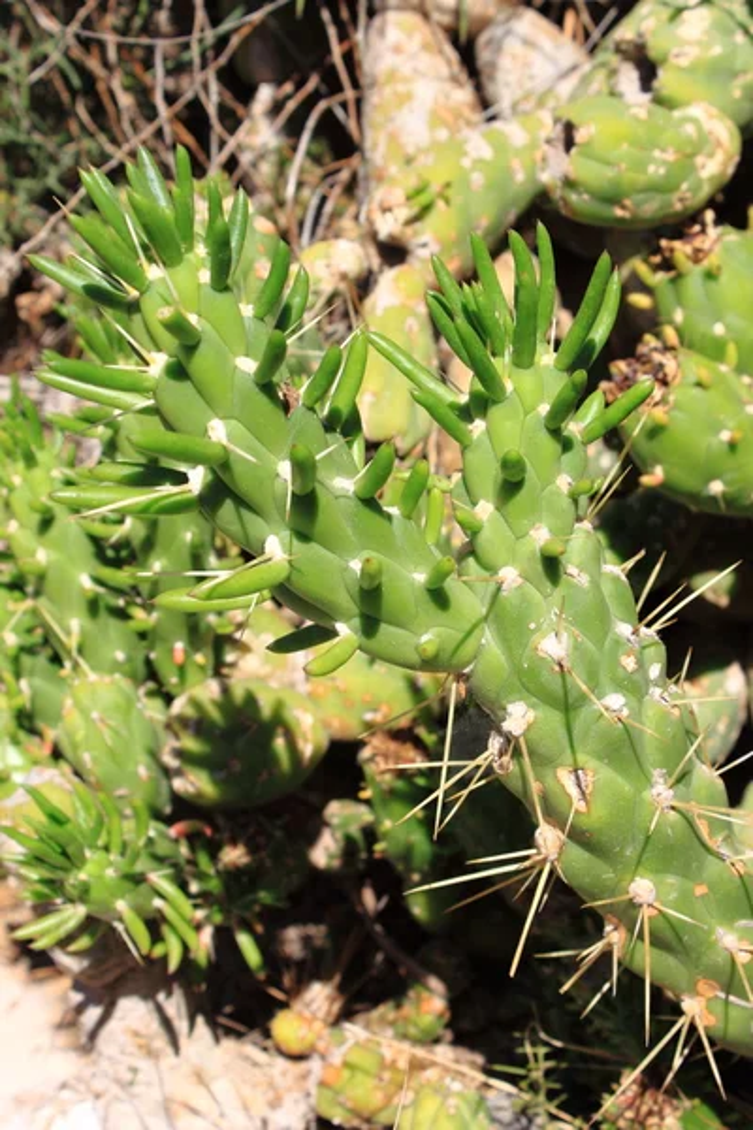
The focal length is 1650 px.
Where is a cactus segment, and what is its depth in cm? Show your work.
Position in the image: (637, 161)
Edge pixels: (544, 170), (738, 153)
Size in the image = sqrt((738 - 544)^2 + (170 - 153)^2) = 195 px
Physical size ≈ 9.5 cm
Distance from the camera = focal length * physical size / size in the image = 1650 * 9.5 / 195 = 80.4 cm
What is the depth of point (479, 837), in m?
0.755
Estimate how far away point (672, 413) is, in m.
0.727
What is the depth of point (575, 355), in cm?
61.4
